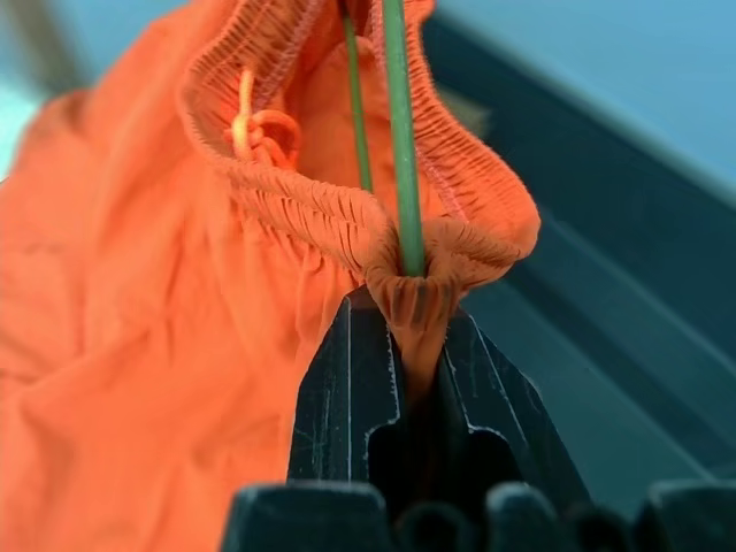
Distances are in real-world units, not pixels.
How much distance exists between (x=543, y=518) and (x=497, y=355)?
0.023 meters

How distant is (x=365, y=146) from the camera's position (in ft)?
0.464

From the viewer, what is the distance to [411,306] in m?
0.065

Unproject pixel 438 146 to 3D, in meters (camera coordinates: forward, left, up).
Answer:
(0.129, -0.022, 0.036)

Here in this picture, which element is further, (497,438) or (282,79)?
(282,79)

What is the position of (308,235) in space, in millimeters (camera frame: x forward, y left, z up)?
(101, 11, 9)

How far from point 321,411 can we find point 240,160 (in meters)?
0.076

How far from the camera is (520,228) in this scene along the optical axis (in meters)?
0.115

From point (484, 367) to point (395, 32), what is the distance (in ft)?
0.178

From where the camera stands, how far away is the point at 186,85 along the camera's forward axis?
0.408 feet

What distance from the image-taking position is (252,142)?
0.123 m

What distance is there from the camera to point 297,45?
0.133 m

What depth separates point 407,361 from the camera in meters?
0.068

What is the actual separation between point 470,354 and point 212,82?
107mm

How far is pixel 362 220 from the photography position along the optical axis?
0.273 ft

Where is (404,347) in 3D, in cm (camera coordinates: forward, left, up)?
(6.8, -0.7, -1.1)

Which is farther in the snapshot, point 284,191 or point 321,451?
point 284,191

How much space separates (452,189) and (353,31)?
0.192 feet

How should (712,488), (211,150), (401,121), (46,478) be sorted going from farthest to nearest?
1. (46,478)
2. (211,150)
3. (401,121)
4. (712,488)

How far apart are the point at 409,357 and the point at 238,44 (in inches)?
4.33

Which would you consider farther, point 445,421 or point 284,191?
point 284,191

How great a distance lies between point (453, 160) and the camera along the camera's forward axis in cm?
12.8

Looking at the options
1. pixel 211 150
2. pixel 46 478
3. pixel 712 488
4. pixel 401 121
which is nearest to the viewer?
pixel 712 488
